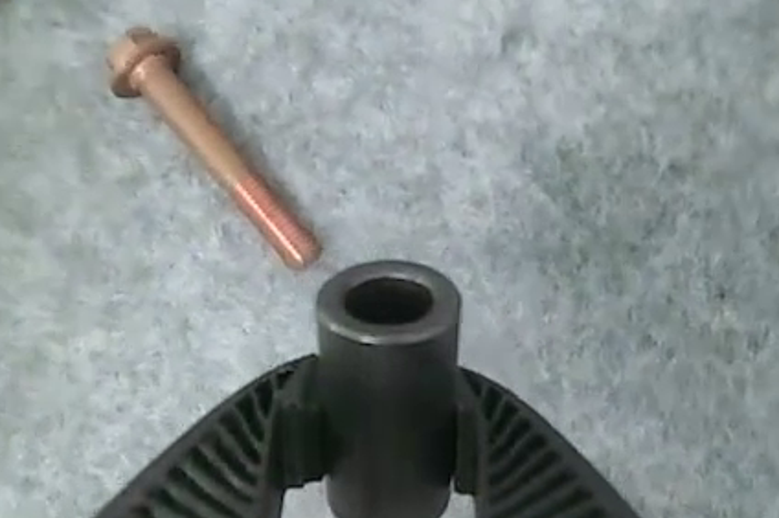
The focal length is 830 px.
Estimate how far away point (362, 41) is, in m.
0.219
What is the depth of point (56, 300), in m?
0.217
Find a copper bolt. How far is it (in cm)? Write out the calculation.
Location: (144, 61)
Opposite edges: (118, 41), (309, 232)
Span in the image = √((309 − 118)² + (232 − 41)²) = 270 px
Real span ≈ 6.8 cm
Depth = focal length × real span ÷ span in the image = 830 × 6.8 ÷ 270 = 20.9 cm
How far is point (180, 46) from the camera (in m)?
0.224
